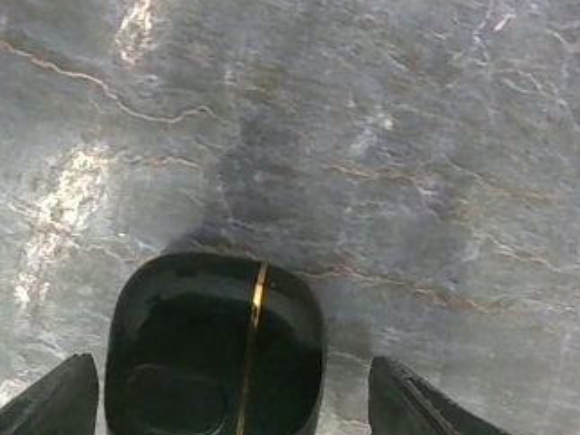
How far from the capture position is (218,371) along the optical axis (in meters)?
0.131

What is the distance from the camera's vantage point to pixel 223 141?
0.146 m

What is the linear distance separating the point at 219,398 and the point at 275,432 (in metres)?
0.013

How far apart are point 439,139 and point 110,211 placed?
7.0cm

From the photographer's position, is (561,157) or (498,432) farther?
(561,157)

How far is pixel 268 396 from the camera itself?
133 mm

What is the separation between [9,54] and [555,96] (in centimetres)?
11.0

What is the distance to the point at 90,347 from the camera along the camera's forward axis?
157 millimetres

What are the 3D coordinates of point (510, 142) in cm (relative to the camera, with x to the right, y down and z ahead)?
(4.4, -1.5, 14.4)

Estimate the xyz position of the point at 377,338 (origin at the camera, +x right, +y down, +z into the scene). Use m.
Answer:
(0.019, 0.027, 0.154)

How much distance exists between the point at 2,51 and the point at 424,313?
104 mm

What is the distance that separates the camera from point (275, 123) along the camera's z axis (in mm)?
145

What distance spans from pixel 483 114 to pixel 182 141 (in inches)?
2.39

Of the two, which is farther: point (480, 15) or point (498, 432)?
point (480, 15)

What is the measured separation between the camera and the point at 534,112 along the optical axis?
0.143 metres

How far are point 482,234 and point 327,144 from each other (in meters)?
0.037

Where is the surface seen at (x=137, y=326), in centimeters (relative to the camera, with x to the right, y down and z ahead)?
(-3.0, 2.1, 13.3)

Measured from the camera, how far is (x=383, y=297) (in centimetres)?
15.2

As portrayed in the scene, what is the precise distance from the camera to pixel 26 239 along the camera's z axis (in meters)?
0.152

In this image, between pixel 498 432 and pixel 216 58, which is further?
pixel 216 58

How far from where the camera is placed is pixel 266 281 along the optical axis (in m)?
0.134
